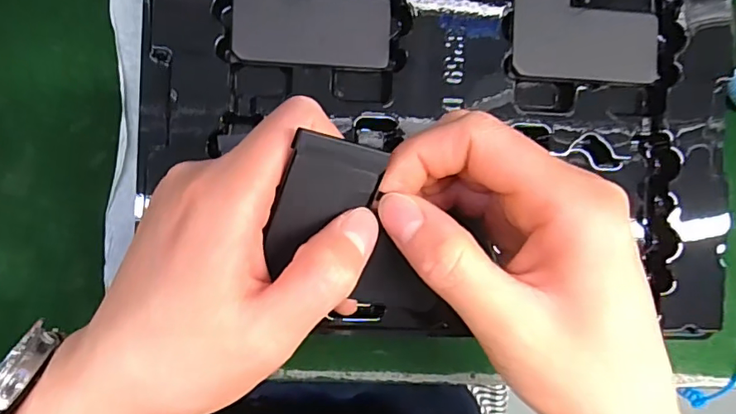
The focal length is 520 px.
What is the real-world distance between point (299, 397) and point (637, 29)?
28.5cm

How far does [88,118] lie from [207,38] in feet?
0.336

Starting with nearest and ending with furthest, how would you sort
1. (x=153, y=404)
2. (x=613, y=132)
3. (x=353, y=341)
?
(x=153, y=404), (x=613, y=132), (x=353, y=341)

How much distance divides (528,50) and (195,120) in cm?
16.7

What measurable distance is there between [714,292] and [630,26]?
141mm

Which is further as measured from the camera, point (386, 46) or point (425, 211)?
point (386, 46)

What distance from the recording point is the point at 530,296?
165 mm

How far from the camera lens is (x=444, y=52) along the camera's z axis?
0.255 metres

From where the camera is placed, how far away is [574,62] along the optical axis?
27.6 centimetres

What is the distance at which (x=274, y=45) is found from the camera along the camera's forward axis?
9.70 inches

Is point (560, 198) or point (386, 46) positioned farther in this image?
point (386, 46)

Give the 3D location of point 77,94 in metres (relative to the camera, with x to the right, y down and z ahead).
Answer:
(-0.167, -0.065, 0.279)

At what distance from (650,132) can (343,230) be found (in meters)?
0.191

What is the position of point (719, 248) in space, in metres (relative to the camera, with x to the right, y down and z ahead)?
(0.174, 0.021, 0.285)

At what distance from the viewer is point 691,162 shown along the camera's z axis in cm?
28.1

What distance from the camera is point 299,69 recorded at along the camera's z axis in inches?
9.52

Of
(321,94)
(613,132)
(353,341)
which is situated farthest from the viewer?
(353,341)

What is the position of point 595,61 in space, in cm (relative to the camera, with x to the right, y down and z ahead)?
(11.3, -7.3, 27.8)

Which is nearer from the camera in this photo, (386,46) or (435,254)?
(435,254)

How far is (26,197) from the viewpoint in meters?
0.276

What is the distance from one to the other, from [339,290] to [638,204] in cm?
20.2

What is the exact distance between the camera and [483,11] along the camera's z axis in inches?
10.15

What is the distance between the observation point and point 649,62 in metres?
0.284
